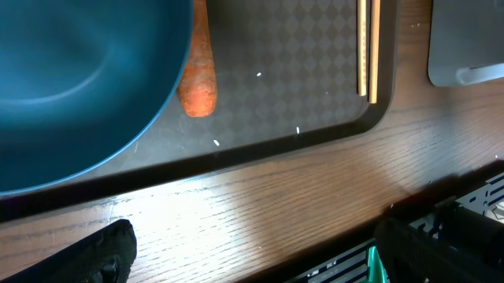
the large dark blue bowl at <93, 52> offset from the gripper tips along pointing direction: 10.7 centimeters.
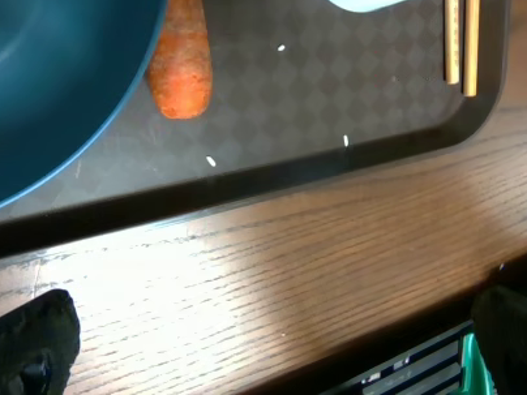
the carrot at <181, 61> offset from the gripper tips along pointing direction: 10.5 centimeters.
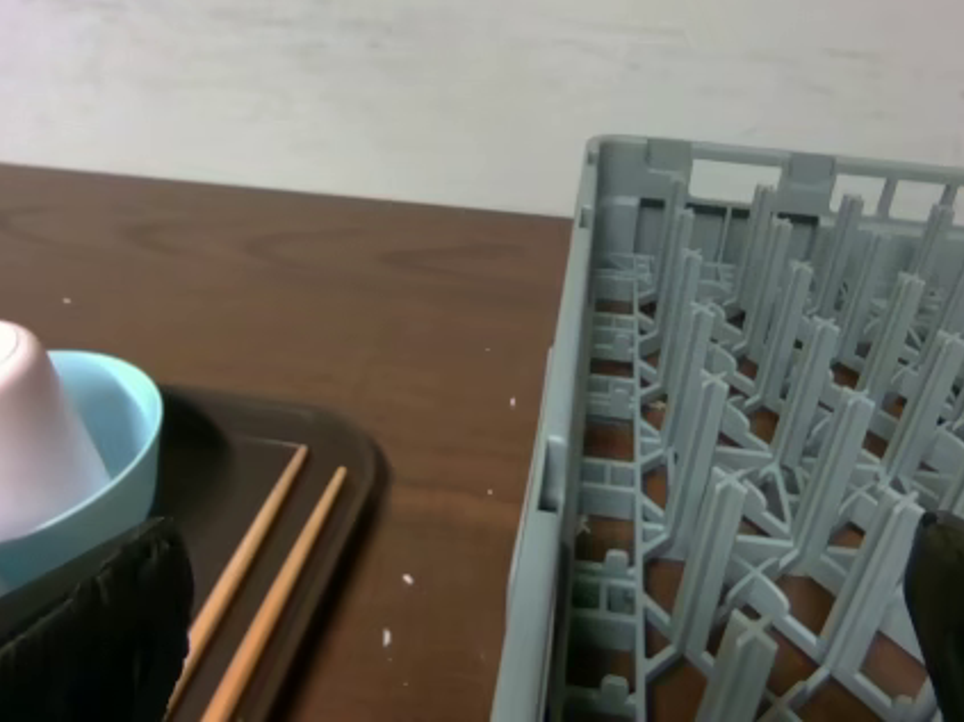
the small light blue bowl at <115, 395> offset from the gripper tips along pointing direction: 19.4 centimeters.
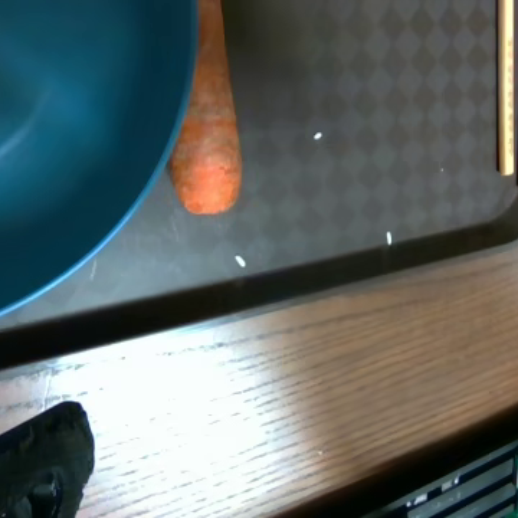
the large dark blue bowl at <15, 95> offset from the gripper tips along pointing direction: 10.6 centimeters.
